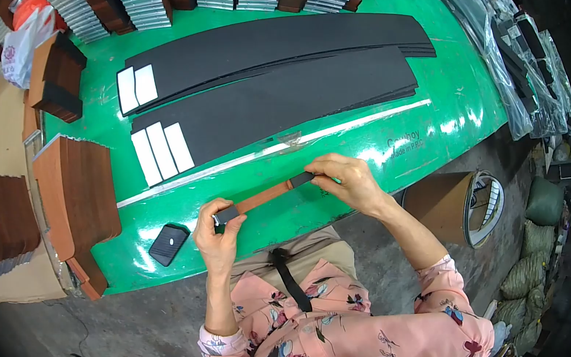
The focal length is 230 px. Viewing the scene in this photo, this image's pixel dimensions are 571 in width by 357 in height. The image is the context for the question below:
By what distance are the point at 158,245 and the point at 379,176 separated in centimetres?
41.3

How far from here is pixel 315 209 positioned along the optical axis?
0.377 meters

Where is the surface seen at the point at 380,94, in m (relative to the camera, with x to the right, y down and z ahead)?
(0.187, -0.160, 0.386)

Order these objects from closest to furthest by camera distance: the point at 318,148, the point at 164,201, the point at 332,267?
the point at 164,201, the point at 318,148, the point at 332,267

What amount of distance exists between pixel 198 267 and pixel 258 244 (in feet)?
0.362

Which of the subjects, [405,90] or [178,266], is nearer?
[178,266]

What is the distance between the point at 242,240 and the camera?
0.347 metres

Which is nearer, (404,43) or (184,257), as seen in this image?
(184,257)

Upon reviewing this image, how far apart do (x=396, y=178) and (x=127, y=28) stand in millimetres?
634

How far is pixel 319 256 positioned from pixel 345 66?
0.389m

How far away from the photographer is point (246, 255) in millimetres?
350

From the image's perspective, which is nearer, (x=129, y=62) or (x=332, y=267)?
(x=129, y=62)

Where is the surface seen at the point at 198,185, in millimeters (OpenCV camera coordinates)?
(-137, 12, 335)

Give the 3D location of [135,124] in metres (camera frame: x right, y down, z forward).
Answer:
(-0.244, -0.086, 0.298)

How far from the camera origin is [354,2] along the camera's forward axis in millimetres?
374

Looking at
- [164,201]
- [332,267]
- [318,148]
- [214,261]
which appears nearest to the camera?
[214,261]

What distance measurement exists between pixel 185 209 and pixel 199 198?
3.2cm

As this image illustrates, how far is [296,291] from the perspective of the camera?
1.253ft

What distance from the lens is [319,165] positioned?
30.5 centimetres

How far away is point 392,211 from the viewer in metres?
0.290

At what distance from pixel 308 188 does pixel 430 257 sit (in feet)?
0.793

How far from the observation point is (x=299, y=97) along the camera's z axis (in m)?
0.336

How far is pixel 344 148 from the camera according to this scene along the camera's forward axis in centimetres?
38.9
